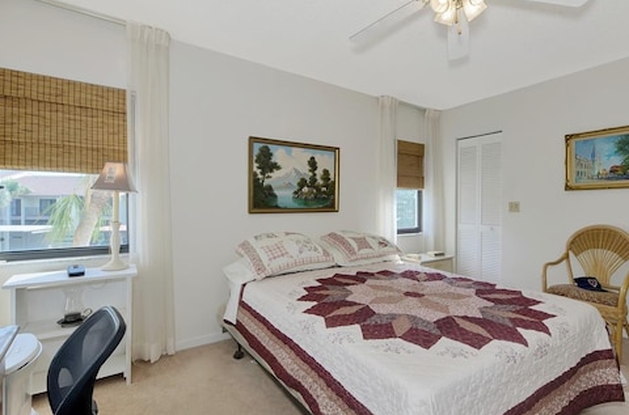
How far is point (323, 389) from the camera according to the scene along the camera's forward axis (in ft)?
5.06

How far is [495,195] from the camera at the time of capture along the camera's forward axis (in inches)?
151

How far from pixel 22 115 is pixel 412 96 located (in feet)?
12.1

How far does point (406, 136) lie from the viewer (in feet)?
14.2

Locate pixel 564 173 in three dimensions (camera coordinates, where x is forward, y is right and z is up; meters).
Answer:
(3.21, 2.64, 0.36)

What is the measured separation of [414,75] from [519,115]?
1409 millimetres

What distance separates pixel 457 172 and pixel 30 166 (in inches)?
174

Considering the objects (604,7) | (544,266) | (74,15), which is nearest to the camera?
(604,7)

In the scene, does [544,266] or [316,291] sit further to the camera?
[544,266]

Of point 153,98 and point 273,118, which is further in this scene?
point 273,118

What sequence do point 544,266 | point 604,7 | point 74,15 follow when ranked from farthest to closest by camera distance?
1. point 544,266
2. point 74,15
3. point 604,7

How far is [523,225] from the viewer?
3.55 m

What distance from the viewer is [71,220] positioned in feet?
8.36

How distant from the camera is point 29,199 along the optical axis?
2421 millimetres

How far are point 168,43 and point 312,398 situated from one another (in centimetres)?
282

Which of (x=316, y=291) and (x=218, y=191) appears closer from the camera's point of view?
(x=316, y=291)

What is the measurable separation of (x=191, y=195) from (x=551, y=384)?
2767mm

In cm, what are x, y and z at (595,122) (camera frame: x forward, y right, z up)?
(298, 279, 84)

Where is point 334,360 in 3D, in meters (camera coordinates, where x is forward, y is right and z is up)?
(1.49, 0.10, -0.70)

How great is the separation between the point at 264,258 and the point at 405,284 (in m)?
1.14

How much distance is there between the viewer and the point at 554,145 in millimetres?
3279

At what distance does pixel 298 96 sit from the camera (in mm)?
3405

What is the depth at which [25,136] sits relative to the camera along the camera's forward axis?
230 cm
